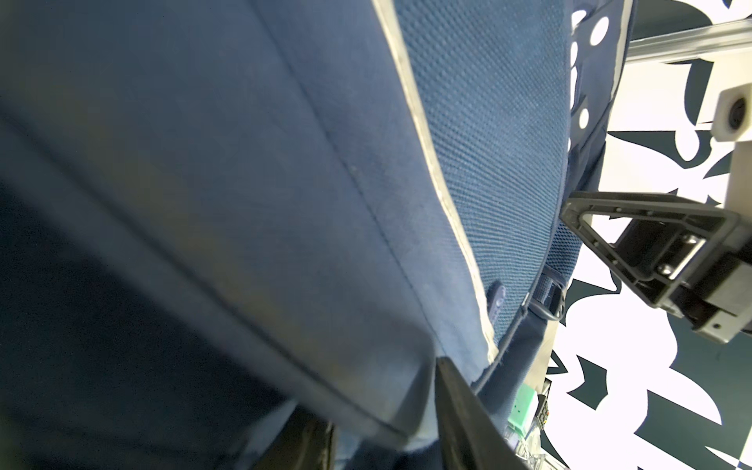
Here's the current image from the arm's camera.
For the jaws to reach the white reflective strip located at <408, 85>, they need to travel 0 inches right, 3 inches up and 0 inches forward.
